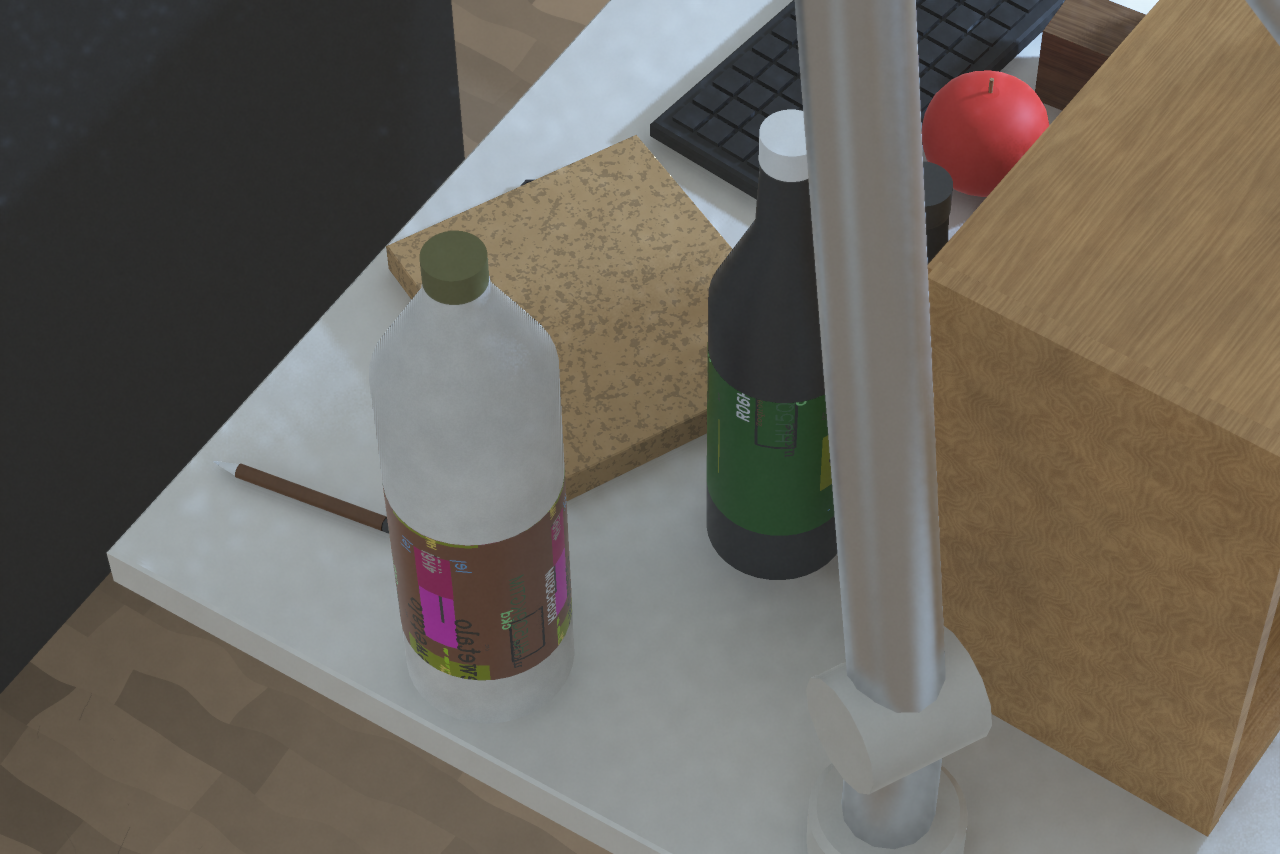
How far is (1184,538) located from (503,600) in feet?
1.090

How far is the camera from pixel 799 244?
4.591 ft

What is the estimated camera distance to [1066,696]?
1.466m

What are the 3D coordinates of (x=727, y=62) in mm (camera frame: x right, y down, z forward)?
(53, -221, 1797)

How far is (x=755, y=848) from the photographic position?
4.831ft

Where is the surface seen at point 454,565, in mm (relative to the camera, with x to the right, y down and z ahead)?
(-89, 66, 1413)

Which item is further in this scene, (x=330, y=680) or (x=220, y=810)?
(x=220, y=810)

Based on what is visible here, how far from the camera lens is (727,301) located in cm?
143.3

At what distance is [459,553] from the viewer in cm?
140.5

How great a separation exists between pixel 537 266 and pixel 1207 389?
1.711 feet

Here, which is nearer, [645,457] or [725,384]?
[725,384]

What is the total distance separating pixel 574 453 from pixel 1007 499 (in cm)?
30.1

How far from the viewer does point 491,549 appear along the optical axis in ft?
4.604

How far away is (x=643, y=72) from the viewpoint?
5.945ft

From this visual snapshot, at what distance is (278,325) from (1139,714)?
1.157 meters

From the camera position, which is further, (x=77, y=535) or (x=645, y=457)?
(x=77, y=535)

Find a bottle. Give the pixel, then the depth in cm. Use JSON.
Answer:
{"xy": [770, 380], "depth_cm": 144.4}

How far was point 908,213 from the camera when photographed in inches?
45.53
